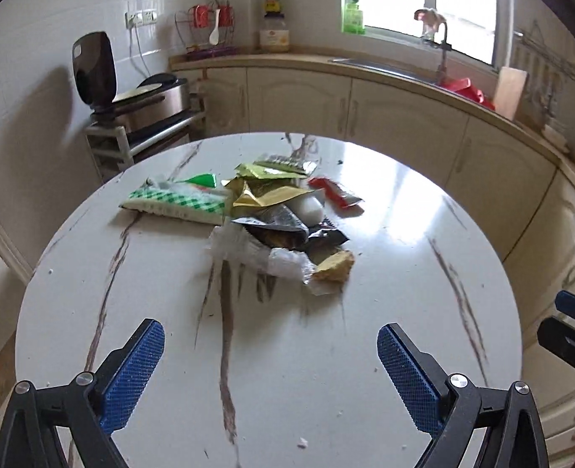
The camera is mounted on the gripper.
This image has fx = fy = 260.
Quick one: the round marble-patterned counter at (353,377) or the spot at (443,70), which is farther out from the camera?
spot at (443,70)
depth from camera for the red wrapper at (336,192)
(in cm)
32.6
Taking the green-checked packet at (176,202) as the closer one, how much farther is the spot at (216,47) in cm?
75.5
